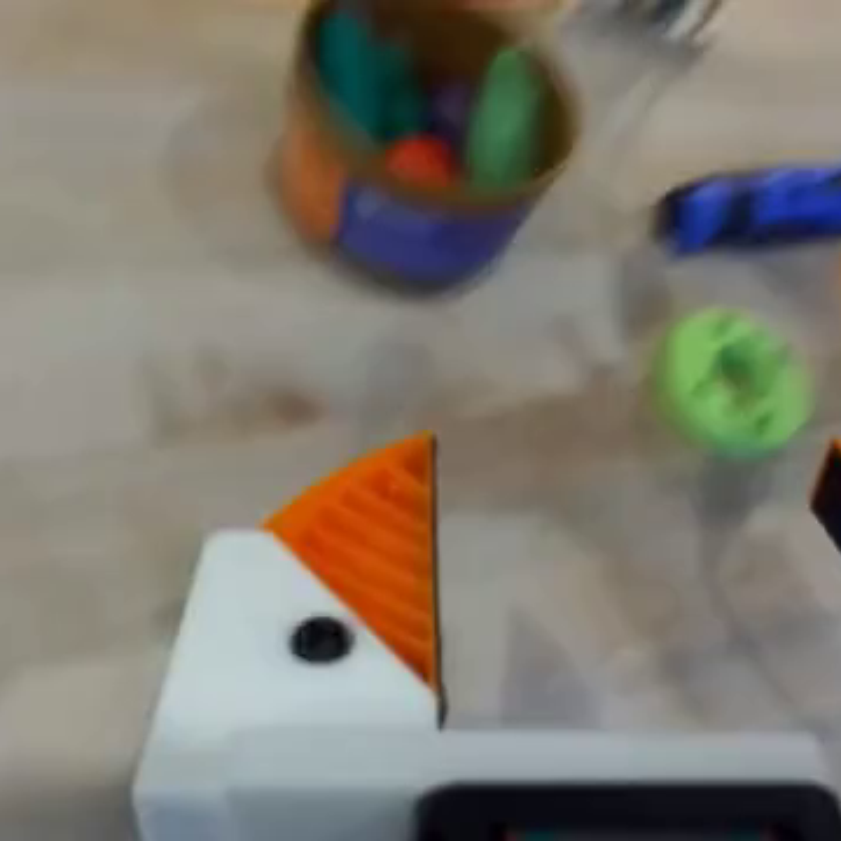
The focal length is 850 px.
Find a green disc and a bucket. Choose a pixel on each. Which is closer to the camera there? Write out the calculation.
Green disc: pixel (730, 374), depth ≈ 48.8 cm
Bucket: pixel (424, 234), depth ≈ 38.9 cm
Depths: 38.9 < 48.8
Answer: bucket
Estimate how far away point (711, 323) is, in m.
0.49
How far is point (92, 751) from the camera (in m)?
0.31
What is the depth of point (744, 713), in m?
0.41
